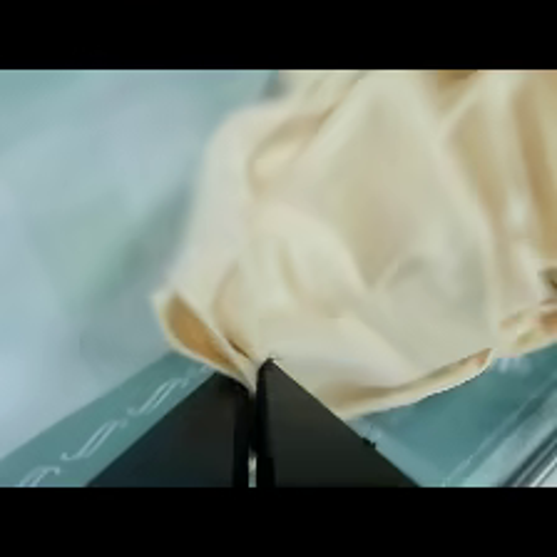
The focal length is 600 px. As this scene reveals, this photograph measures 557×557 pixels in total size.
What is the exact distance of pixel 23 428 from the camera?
0.260 metres

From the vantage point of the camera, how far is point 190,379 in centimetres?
30.2

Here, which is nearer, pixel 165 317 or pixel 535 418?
pixel 165 317

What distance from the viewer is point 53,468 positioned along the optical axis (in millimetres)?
273

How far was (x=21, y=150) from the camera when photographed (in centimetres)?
21.5

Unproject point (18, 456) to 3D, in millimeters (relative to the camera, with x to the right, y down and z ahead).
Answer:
(-106, 74, 262)

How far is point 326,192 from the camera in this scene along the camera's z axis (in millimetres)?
307

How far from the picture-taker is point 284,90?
0.892ft

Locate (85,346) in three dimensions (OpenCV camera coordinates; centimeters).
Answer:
(-7.7, 2.6, 26.3)

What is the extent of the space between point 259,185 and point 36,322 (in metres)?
0.118

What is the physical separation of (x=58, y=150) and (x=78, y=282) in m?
0.056

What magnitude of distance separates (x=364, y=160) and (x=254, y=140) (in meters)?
0.069

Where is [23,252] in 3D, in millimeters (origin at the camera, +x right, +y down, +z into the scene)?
(-92, -14, 232)

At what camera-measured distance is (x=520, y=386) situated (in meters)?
0.518

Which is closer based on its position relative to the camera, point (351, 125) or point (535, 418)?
point (351, 125)

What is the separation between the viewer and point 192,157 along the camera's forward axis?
25.7 cm

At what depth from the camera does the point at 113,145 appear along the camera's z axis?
0.234m

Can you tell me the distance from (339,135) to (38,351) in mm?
174

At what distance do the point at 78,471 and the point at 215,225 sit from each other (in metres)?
0.132

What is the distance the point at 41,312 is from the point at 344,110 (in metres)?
0.171
